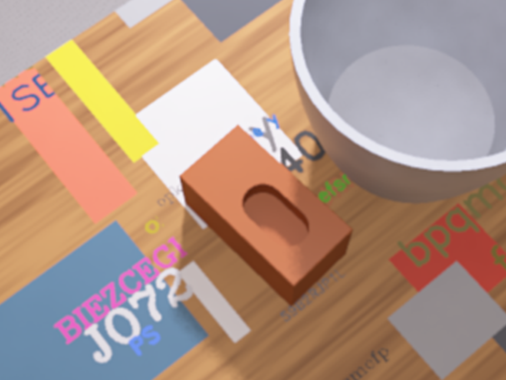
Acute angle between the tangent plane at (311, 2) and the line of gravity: 7°
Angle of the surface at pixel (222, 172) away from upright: 90°
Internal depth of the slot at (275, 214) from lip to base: 1.1cm
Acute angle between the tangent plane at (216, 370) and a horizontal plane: 0°
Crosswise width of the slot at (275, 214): 2.0cm
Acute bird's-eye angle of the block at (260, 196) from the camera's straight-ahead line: 43°
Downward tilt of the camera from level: 67°
